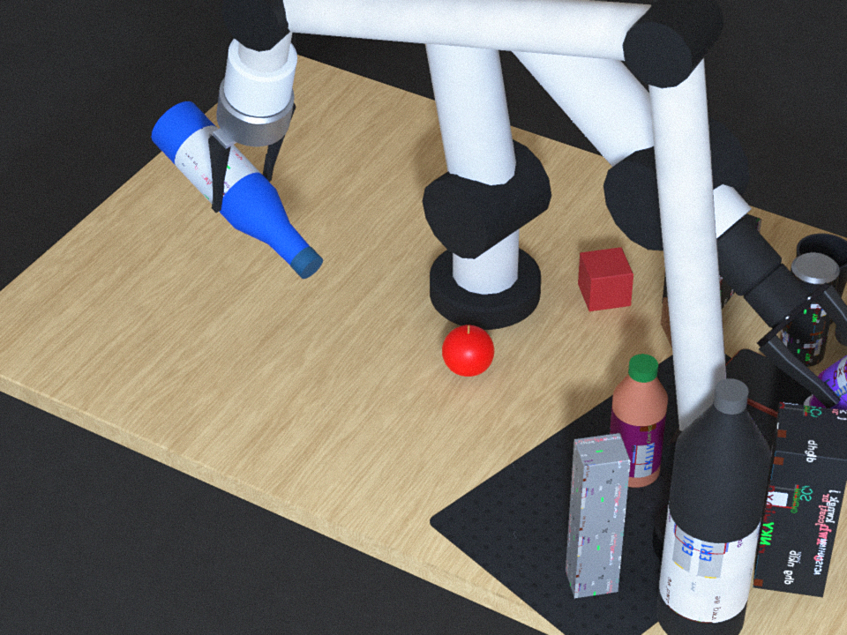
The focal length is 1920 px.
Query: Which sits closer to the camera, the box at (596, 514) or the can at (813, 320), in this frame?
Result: box
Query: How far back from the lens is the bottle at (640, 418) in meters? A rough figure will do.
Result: 2.0
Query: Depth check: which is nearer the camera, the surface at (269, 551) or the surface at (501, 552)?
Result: surface at (501, 552)
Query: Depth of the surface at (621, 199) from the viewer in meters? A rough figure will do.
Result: 1.9
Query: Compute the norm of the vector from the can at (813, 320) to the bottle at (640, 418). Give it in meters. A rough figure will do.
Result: 0.3
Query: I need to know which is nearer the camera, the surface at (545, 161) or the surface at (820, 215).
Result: surface at (545, 161)
